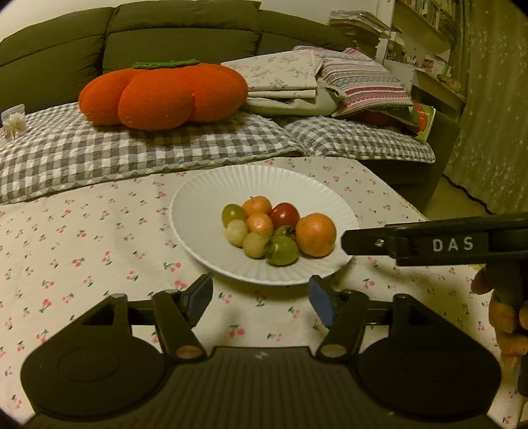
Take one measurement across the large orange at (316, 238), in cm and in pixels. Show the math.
True size: about 4.3 cm
Edge pixels: (316, 213), (316, 257)
Apparent size = 257 - 213 = 44 px
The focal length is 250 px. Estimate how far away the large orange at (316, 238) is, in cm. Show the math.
Distance from the camera = focal length * true size / apparent size = 250 * 4.3 / 44 = 24.4 cm
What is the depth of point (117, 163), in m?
0.33
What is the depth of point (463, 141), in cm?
146.4
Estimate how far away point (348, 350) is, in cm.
6.0
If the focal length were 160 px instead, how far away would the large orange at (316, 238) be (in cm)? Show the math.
Distance from the camera = focal length * true size / apparent size = 160 * 4.3 / 44 = 15.6 cm
